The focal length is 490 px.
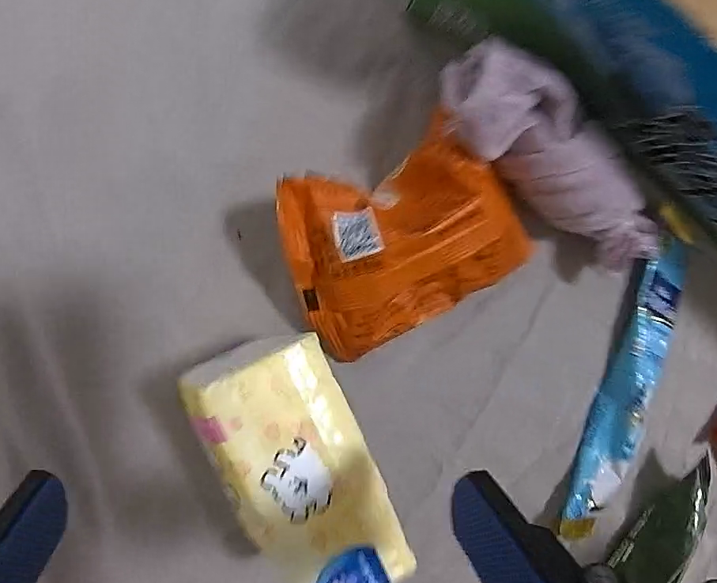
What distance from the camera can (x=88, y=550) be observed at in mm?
166

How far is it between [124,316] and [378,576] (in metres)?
0.13

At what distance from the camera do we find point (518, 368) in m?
0.20

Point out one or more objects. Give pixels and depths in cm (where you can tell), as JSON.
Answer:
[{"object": "open cardboard box", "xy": [640, 58]}, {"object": "long light-blue sachet", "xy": [632, 381], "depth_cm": 20.5}, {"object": "orange packet", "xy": [396, 255], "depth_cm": 14.8}, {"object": "crumpled lilac cloth", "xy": [545, 144], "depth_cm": 17.8}, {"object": "yellow tissue pack", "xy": [293, 469], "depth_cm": 12.3}]

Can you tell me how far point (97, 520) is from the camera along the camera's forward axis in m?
0.17

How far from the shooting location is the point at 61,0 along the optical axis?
0.16m

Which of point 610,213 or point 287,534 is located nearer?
point 287,534

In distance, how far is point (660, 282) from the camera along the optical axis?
8.17 inches

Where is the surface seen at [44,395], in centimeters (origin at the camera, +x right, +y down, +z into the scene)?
(-12.6, 4.1, 16.3)

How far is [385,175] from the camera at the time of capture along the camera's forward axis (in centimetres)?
18.9

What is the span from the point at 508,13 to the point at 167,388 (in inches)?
8.12

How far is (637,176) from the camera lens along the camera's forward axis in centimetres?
21.2

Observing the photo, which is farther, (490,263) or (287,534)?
(490,263)

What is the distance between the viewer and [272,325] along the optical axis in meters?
0.18

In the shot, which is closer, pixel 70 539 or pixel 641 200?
pixel 70 539

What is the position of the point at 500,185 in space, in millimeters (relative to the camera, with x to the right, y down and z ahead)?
(61, -45, 196)

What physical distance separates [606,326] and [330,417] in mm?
151

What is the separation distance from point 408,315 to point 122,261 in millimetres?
108
